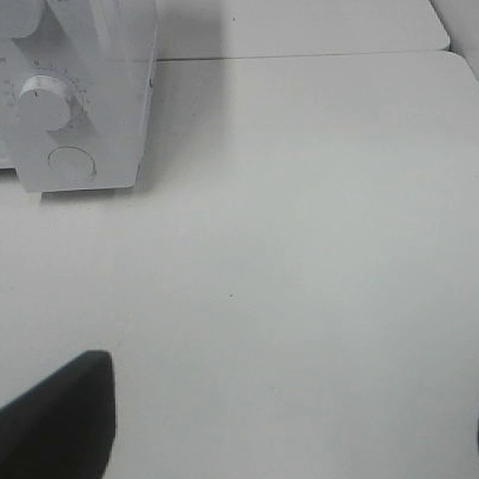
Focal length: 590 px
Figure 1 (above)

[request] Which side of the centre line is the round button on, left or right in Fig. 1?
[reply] Left
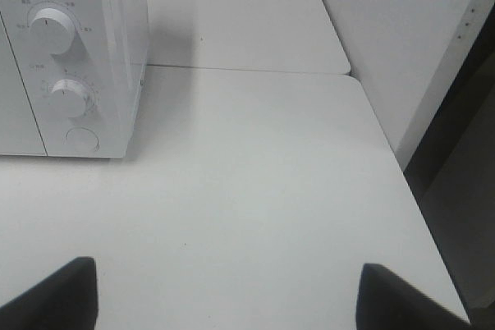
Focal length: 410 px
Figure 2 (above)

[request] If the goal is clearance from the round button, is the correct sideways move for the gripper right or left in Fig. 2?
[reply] Right
